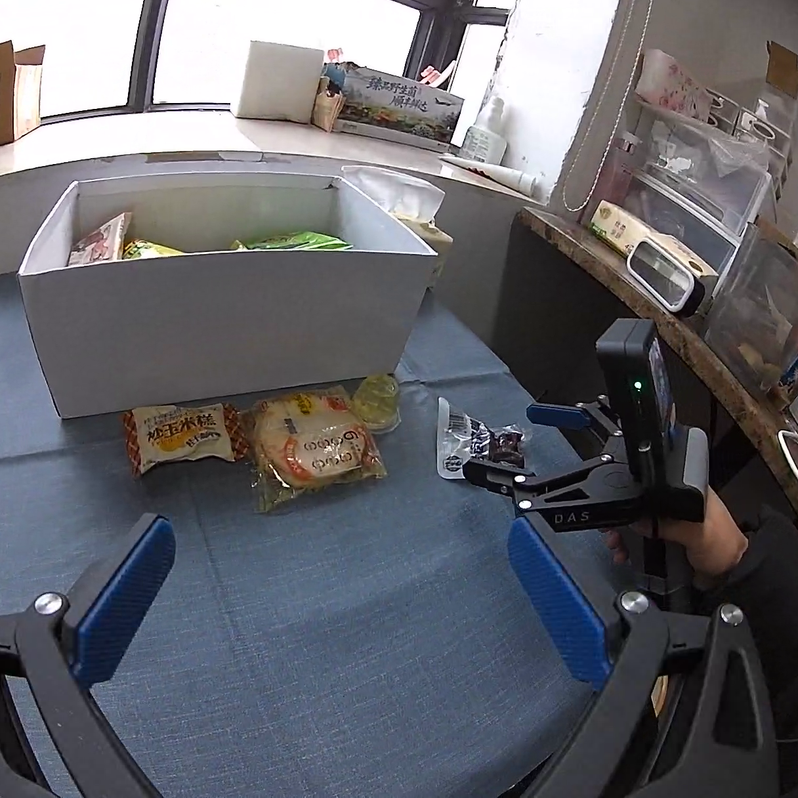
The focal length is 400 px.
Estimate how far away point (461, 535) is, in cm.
25.8
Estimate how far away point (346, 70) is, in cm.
59.7
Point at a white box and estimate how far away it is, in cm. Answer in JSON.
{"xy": [228, 332], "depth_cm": 25.8}
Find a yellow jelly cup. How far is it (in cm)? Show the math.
Position in the image: (378, 399)
Edge pixels: (374, 374), (376, 433)
Apparent span = sqrt((376 - 374)^2 + (433 - 374)^2) = 59 px
Real span: about 4.6 cm
Distance from the camera = focal length * real span / apparent span = 400 * 4.6 / 59 = 31.2 cm
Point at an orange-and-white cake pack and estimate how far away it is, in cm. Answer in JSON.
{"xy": [178, 436], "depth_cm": 24.1}
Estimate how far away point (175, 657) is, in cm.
16.3
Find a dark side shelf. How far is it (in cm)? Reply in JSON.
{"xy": [680, 338], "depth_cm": 40.8}
